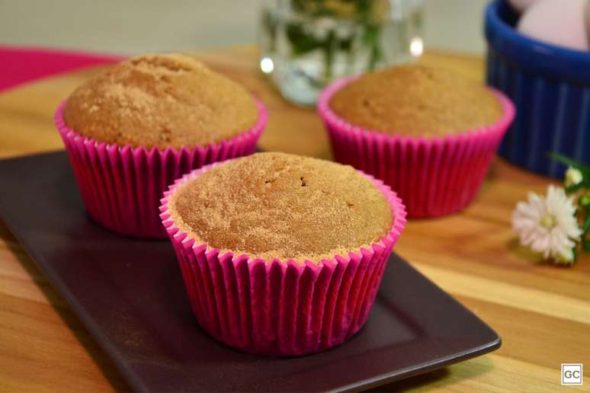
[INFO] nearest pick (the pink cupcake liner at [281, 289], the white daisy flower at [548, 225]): pink cupcake liner
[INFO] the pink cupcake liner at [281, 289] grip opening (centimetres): 5.7
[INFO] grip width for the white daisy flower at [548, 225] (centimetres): 2.7
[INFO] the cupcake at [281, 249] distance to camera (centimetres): 35.1
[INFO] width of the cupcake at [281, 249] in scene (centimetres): 6.2
